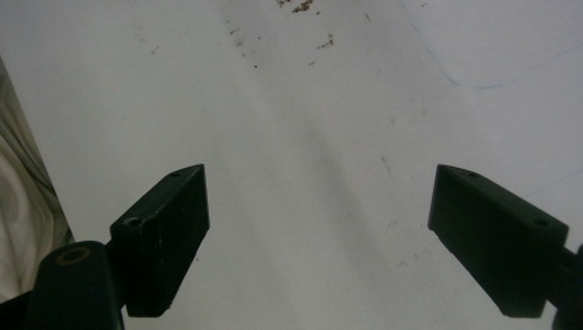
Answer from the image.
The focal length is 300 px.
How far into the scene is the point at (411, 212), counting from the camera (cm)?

Depth: 20.1 cm.

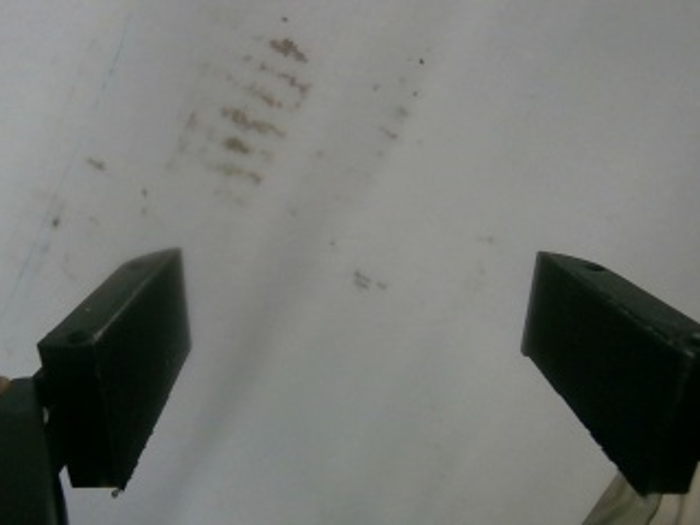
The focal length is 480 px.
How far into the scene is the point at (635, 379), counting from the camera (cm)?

Depth: 7.7 cm.

